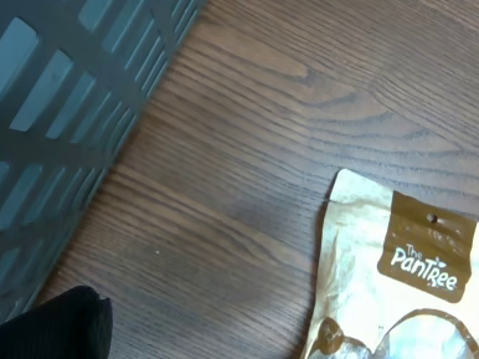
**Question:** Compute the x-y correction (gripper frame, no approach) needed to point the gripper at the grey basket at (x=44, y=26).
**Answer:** Left 71 millimeters and up 59 millimeters.

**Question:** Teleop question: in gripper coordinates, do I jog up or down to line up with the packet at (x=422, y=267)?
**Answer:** Down.

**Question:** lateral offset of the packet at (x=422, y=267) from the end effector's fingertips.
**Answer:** Right 86 millimeters.

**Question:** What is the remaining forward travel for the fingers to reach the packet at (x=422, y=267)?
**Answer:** About 148 millimeters.

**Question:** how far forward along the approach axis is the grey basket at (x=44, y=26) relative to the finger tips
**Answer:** About 48 millimeters.

